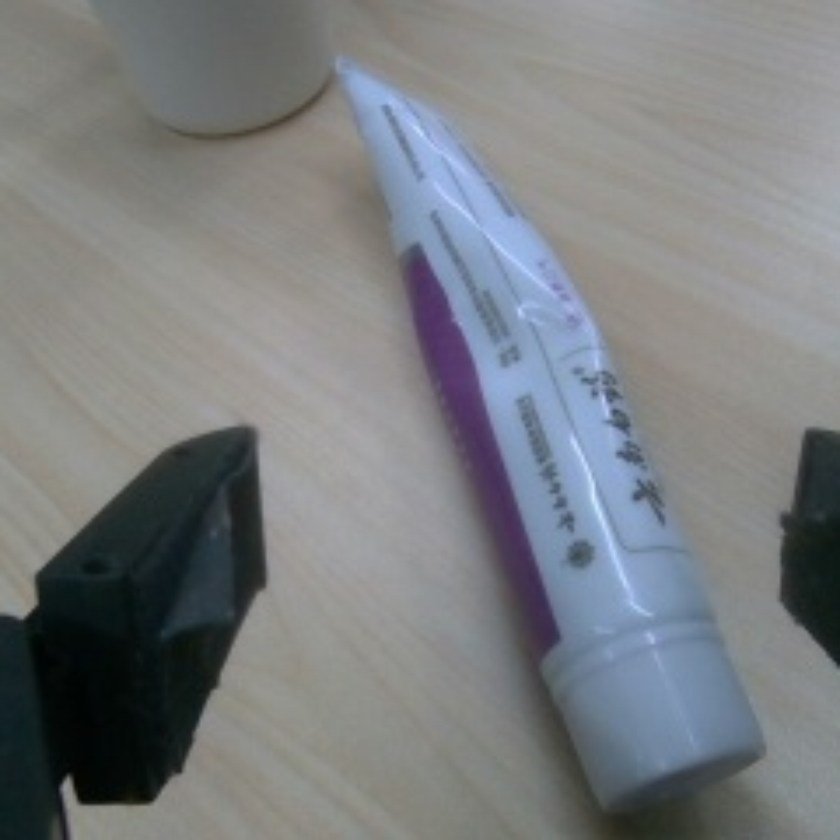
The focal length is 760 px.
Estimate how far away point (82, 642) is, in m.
0.066
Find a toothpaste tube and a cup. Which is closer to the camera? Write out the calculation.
Toothpaste tube: at (607, 579), depth ≈ 12.2 cm
Cup: at (225, 61), depth ≈ 22.7 cm
Comparison: 12.2 < 22.7
Closer: toothpaste tube
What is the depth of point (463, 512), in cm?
16.3
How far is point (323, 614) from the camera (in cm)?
15.3
